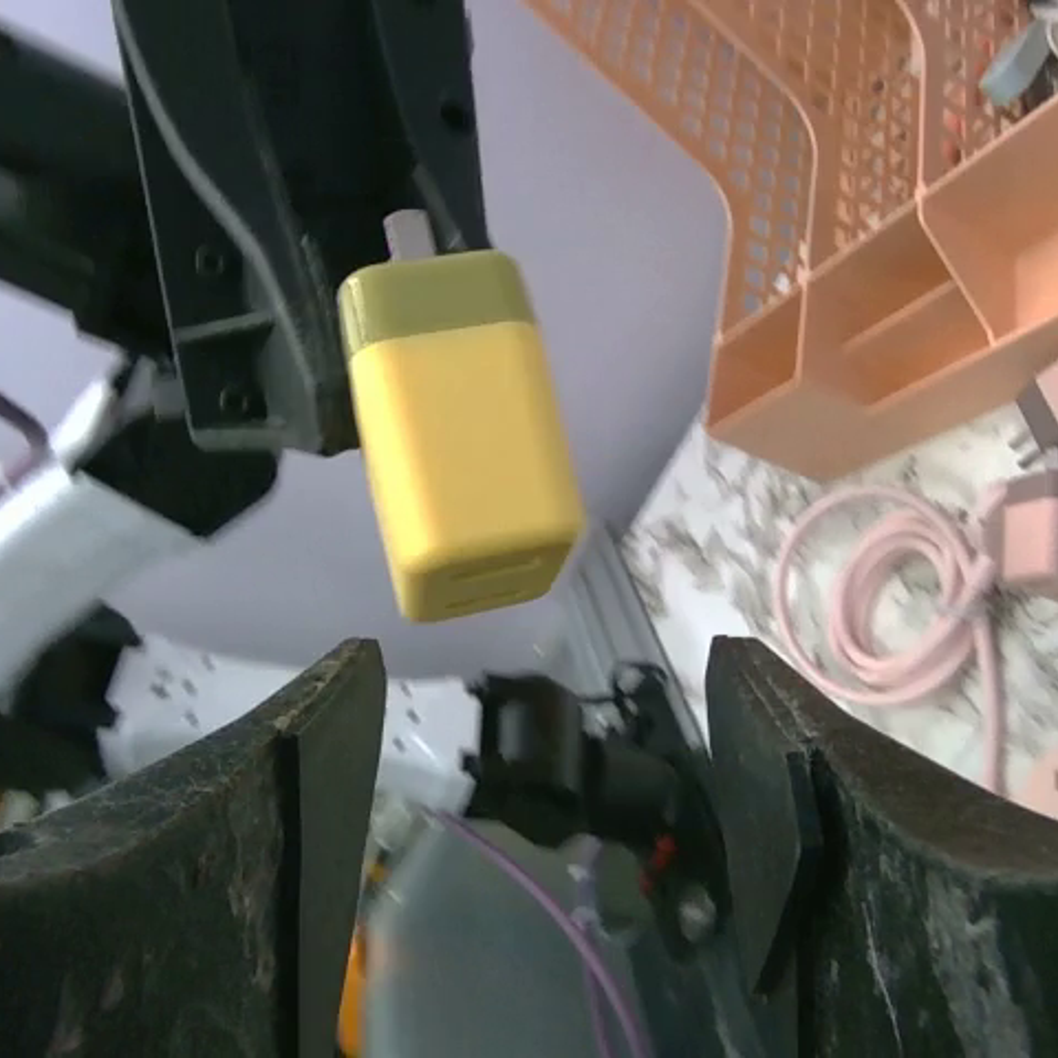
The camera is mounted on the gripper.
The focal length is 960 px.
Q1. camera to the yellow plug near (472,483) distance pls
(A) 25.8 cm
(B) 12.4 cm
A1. (B) 12.4 cm

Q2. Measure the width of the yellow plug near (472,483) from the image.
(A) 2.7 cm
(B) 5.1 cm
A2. (A) 2.7 cm

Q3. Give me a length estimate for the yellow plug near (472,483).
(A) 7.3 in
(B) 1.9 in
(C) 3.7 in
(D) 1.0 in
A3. (B) 1.9 in

